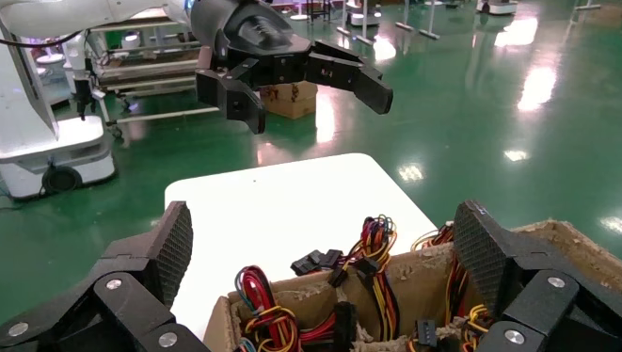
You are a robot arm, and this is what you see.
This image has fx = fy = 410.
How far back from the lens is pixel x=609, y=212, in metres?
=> Maybe 2.033 m.
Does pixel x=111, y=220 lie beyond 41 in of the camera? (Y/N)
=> Y
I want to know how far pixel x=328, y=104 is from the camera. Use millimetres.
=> I'd say 3293 mm.
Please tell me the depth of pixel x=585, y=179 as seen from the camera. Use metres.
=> It's 2.285 m away.
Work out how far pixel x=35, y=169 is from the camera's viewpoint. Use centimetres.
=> Roughly 198.4 cm from the viewpoint.
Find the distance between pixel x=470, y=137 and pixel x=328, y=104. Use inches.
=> I'd say 43.6 in.
